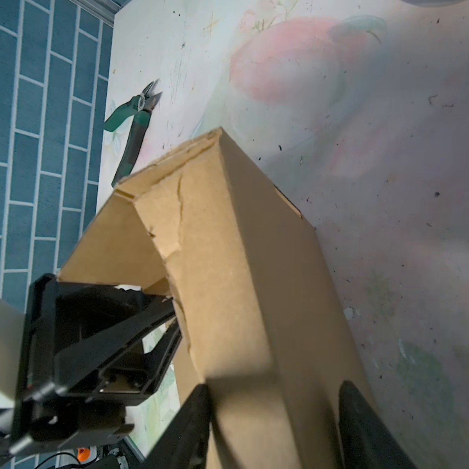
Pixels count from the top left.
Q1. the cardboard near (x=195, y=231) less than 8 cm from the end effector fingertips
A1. Yep

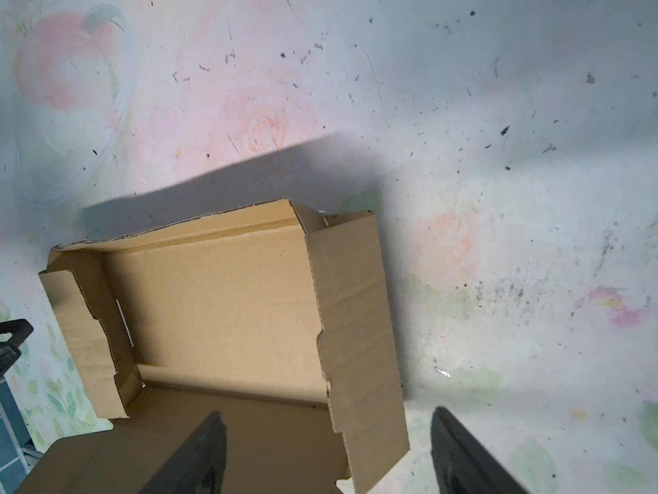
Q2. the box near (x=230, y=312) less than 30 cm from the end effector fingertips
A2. Yep

